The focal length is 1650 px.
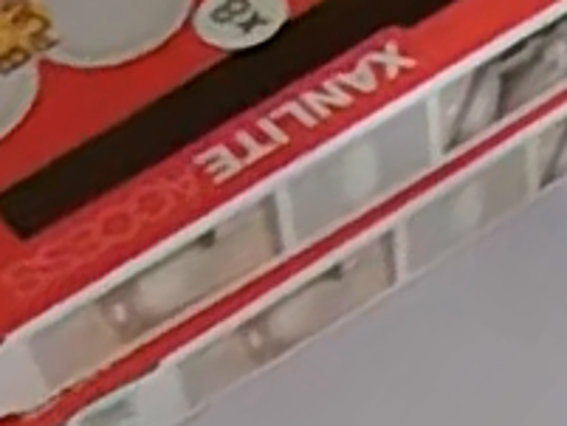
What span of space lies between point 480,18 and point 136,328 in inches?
7.51

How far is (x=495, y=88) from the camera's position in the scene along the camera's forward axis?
703 millimetres

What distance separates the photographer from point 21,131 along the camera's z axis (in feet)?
2.28

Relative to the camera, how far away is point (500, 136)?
72.8cm

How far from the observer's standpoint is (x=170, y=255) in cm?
64.6

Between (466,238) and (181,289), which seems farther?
(466,238)

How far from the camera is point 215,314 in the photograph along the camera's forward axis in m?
0.68

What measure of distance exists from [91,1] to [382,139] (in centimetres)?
14.9

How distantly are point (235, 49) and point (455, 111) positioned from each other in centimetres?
9.7

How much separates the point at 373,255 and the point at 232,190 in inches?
3.72

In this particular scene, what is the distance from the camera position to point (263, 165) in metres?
0.66

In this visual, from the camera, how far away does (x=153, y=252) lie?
2.109 ft

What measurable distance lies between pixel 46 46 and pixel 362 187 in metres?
0.15

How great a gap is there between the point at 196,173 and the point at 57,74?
95mm

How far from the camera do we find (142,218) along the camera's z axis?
2.127 ft

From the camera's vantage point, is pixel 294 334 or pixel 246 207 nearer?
pixel 246 207

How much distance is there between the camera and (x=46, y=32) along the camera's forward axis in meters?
0.73

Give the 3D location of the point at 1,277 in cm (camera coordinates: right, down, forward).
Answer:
(-10.5, 2.4, 63.4)

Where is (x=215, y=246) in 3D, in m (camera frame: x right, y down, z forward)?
(-0.026, 0.013, 0.661)

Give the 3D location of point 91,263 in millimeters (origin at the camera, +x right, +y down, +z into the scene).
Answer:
(-72, 19, 632)

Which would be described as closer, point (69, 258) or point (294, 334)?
point (69, 258)
